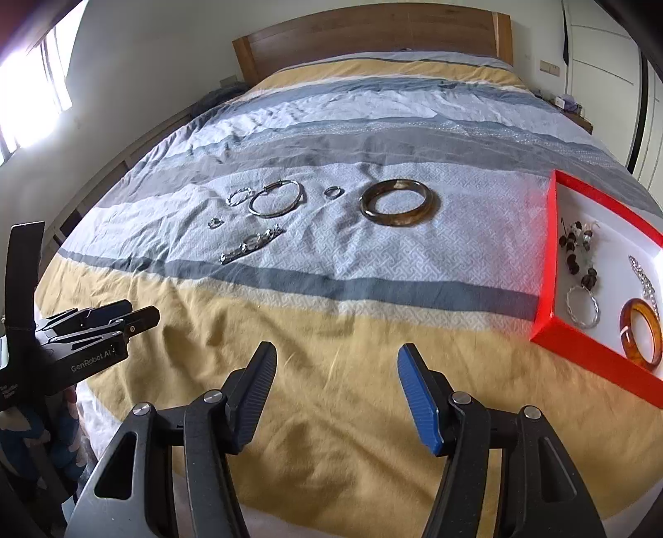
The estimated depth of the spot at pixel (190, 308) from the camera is 20.9cm.
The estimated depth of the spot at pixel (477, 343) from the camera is 14.7cm.
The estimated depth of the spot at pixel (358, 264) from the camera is 20.9cm.
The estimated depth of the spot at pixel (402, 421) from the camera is 13.0cm.
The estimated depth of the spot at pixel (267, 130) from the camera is 52.9cm.
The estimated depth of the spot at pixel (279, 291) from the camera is 20.7cm.
